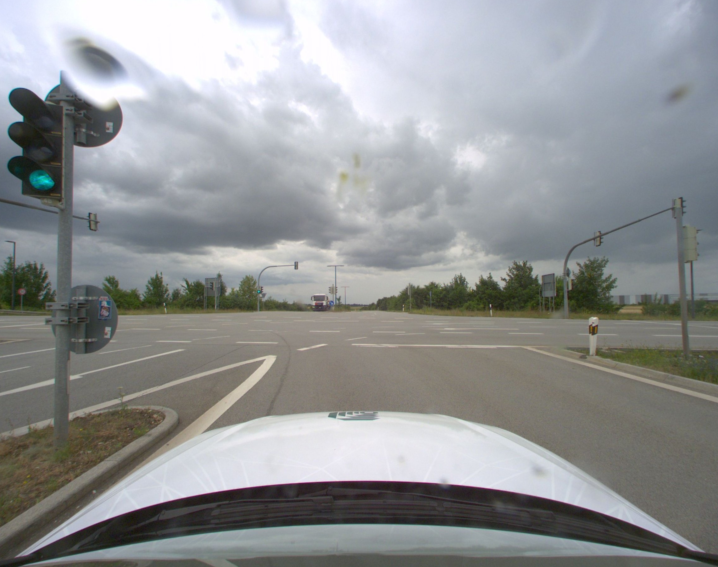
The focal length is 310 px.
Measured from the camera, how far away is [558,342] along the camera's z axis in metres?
10.7

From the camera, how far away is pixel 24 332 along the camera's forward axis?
1329 cm

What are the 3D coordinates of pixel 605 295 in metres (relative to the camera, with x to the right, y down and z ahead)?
(25.32, 1.26, 32.34)

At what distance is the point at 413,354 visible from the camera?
835 cm

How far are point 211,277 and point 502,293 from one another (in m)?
35.5

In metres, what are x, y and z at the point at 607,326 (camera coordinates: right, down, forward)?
(13.65, 2.38, 17.23)

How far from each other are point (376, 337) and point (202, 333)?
302 inches

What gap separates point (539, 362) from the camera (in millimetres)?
7322

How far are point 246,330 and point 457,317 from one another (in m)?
17.1

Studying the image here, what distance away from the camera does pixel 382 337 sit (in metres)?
12.0

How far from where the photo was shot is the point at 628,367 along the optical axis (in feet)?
21.4

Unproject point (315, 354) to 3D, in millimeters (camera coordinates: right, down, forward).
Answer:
(-1208, 1924, 8163)

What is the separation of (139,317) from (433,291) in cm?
3486

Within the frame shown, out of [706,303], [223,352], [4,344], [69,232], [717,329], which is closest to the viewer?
[69,232]

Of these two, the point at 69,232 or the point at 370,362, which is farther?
the point at 370,362

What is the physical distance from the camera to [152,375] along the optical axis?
19.7ft

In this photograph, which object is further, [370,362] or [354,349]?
[354,349]

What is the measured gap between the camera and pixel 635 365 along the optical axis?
6.45 meters

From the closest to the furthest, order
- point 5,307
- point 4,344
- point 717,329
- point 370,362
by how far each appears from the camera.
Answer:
point 370,362 → point 4,344 → point 717,329 → point 5,307

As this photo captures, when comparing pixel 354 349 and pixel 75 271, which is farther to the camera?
pixel 354 349

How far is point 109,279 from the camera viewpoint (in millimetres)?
35774

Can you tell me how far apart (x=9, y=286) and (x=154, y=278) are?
13.9 meters

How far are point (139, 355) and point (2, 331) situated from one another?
41.0 feet
